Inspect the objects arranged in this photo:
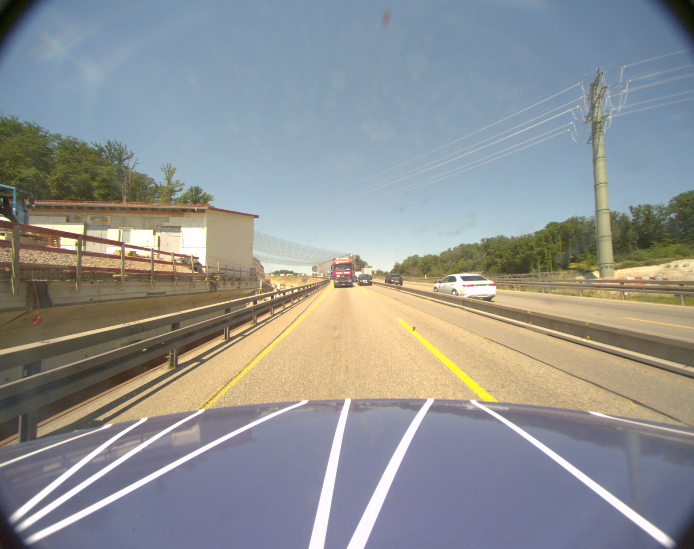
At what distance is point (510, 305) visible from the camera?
11220mm

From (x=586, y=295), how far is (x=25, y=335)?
955 inches

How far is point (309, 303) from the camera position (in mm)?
15006

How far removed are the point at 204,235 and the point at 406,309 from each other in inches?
591

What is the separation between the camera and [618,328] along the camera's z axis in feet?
21.3

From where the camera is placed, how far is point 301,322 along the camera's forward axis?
915 centimetres

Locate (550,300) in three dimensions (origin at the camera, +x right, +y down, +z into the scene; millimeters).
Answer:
(10411, 1184, 12579)

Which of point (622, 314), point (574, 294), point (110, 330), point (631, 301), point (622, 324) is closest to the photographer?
point (622, 324)

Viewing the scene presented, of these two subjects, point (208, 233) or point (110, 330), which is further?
point (208, 233)

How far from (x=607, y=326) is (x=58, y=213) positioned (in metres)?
30.0

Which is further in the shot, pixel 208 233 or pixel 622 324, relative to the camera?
pixel 208 233

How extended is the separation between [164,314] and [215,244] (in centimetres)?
663

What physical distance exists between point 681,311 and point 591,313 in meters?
2.75

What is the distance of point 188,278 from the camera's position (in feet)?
47.5

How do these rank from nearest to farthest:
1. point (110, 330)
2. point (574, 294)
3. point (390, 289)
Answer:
point (110, 330), point (574, 294), point (390, 289)

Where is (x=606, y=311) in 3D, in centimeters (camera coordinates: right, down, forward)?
(956, 125, 904)

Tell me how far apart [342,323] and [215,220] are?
51.1 ft

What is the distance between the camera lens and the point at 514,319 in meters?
6.88

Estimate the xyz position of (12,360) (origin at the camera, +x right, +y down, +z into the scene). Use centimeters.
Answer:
(-1035, 255, 752)

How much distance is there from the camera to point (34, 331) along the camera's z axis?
26.4ft

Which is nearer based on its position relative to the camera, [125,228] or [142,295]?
[142,295]

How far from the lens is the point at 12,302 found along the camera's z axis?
6.68 metres

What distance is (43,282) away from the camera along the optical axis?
738cm
